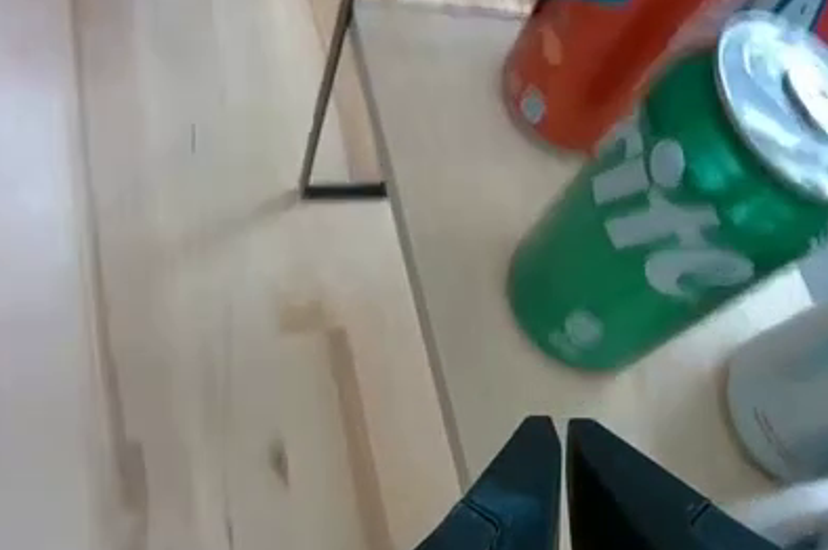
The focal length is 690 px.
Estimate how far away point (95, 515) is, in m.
0.305
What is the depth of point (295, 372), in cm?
36.5
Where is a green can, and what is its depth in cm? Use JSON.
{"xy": [728, 175], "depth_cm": 16.4}
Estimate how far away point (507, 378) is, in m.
0.249
